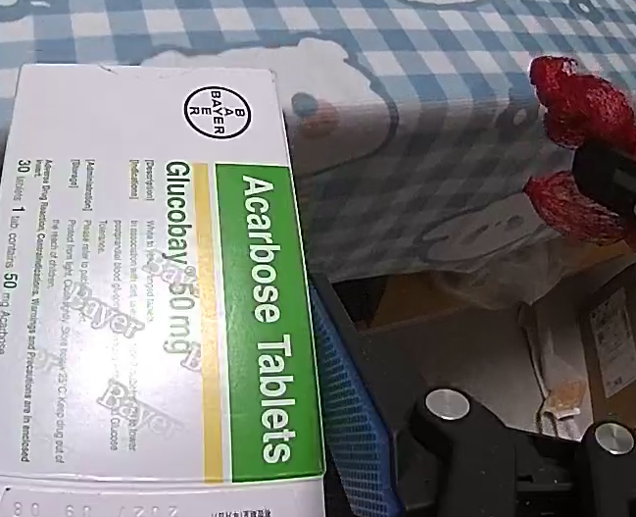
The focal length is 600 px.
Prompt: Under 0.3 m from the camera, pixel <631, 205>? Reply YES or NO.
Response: YES

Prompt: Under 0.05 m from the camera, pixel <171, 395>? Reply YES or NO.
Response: NO

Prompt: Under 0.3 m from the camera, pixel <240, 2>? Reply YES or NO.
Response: YES

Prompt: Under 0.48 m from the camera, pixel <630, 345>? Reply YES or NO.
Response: NO

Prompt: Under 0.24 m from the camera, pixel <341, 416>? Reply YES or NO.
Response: YES

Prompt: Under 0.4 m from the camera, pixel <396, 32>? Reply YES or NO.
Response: YES

